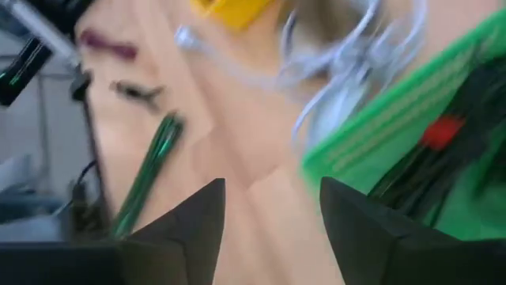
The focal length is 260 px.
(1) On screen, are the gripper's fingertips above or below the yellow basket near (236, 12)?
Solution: below
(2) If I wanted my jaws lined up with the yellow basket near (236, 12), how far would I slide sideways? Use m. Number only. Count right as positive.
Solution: -0.027
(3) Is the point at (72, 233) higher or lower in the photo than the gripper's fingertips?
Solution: lower
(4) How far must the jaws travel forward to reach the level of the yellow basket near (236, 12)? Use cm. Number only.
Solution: 19.8
